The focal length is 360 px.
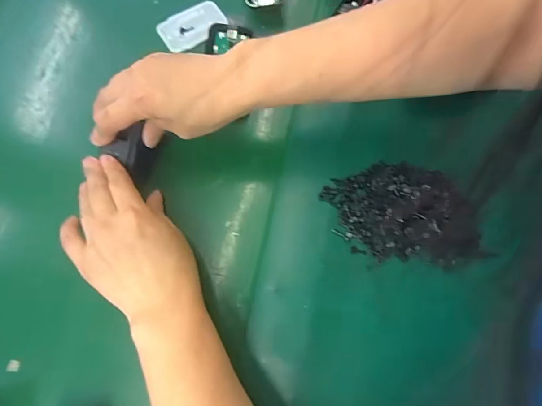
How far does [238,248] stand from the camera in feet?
1.040

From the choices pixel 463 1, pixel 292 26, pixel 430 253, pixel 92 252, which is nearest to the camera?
pixel 463 1

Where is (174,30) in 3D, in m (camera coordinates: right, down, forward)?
(-0.100, -0.180, 0.399)

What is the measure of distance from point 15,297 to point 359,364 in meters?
0.913

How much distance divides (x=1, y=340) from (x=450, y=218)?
94.8 centimetres

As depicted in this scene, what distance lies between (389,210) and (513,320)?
0.143 m

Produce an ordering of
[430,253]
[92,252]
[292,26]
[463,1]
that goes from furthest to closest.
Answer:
[292,26]
[430,253]
[92,252]
[463,1]

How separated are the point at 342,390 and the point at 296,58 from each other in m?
0.261

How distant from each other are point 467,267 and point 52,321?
0.974m

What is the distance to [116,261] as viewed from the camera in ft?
0.844

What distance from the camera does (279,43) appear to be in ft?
0.879

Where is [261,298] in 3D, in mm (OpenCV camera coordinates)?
(-7, 80, 291)

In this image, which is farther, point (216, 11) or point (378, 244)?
point (216, 11)

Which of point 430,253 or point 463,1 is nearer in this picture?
point 463,1

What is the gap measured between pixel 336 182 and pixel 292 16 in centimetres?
19.6

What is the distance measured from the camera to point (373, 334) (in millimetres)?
294

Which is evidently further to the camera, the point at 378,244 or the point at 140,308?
the point at 378,244

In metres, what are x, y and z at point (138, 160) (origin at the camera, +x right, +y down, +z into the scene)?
(-0.116, -0.037, 0.333)

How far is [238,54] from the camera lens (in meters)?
0.276

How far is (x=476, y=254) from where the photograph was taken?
0.975 feet

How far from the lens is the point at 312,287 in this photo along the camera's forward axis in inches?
11.62

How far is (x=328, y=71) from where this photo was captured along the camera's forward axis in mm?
256

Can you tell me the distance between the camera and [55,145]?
1294 mm
